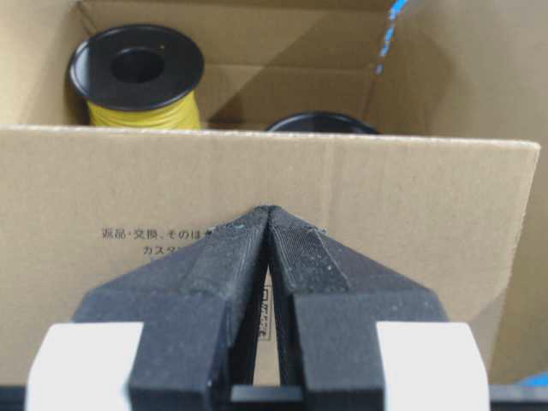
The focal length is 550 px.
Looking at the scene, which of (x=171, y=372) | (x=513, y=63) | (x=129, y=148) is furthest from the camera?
(x=513, y=63)

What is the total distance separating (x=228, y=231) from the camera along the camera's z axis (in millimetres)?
122

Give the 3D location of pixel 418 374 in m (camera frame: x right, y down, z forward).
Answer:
(0.018, 0.021, 0.065)

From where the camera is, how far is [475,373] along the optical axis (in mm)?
65

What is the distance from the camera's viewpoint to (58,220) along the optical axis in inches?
6.20

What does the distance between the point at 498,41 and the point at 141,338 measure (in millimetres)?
230

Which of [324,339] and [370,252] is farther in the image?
[370,252]

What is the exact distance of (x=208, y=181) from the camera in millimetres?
156

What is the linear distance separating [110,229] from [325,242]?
0.07 metres

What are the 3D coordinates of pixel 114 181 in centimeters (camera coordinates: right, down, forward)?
(-4.3, -0.6, 15.6)

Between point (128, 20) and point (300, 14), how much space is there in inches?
4.29

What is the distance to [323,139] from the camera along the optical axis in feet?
0.50

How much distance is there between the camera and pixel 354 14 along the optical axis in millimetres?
348

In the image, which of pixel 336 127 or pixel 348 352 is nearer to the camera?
pixel 348 352

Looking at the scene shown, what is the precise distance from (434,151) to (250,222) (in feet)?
0.20

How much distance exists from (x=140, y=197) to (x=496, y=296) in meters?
0.11

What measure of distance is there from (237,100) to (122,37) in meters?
0.10

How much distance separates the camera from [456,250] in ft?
0.53

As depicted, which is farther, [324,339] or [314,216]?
[314,216]

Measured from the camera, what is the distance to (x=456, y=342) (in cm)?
6.9

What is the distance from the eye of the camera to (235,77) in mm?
385

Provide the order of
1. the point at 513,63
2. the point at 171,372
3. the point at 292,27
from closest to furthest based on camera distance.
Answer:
the point at 171,372, the point at 513,63, the point at 292,27

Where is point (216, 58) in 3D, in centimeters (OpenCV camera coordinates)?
(-3.3, -9.8, 37.2)
